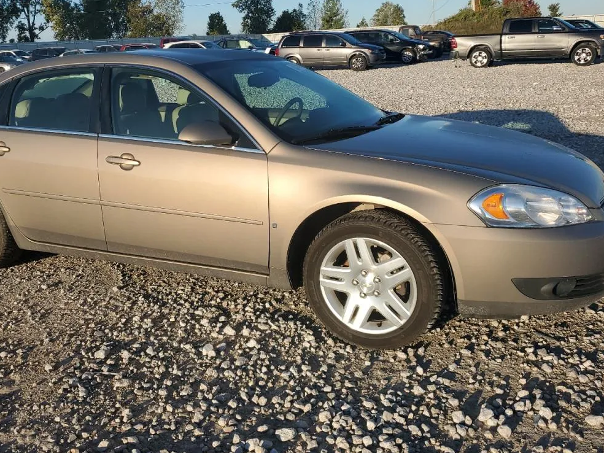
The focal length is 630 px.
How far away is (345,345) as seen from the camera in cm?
357

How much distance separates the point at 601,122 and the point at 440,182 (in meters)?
7.89

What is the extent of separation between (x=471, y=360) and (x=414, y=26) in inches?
1667

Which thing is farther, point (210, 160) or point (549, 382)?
point (210, 160)

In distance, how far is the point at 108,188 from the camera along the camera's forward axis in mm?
4001

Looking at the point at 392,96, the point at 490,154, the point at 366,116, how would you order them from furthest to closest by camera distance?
the point at 392,96 → the point at 366,116 → the point at 490,154

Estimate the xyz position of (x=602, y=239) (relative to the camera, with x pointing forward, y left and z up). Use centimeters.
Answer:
(332, -154, -6)

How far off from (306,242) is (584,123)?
786cm

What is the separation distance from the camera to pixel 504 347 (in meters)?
3.50

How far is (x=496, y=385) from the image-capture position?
3134 mm

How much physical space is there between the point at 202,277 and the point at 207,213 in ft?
2.87

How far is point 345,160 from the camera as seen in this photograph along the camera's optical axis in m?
3.48

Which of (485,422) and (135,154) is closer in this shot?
(485,422)

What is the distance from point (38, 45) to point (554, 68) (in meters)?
46.6

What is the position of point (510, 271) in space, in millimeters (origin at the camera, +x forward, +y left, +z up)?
(3209, -1040, -224)

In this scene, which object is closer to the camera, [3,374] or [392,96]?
[3,374]

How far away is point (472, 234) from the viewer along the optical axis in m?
3.21

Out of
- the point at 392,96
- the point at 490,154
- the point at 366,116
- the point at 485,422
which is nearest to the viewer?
the point at 485,422

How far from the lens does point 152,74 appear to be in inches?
160

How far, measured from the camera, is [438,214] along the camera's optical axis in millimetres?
3253

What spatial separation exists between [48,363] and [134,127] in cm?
157

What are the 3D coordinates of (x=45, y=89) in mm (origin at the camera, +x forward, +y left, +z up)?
(4398, 1856, 988)

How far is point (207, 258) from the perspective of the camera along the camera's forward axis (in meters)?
3.86
